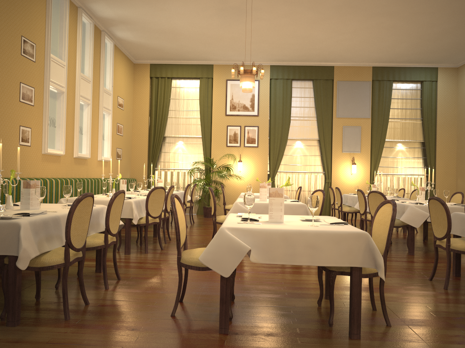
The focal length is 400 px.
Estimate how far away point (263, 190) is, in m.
6.199
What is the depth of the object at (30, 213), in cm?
329.3
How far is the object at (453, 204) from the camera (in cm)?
646.8
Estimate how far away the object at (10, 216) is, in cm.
313.1
